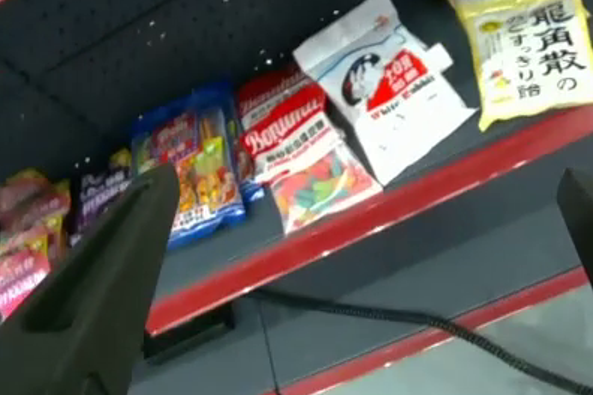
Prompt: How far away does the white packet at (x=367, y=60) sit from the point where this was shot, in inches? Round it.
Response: 24 in

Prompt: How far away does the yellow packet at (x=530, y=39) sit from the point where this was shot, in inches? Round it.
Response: 22 in

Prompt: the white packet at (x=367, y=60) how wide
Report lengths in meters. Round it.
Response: 0.12 m

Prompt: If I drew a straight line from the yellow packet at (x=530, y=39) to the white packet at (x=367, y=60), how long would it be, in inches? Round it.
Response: 7 in

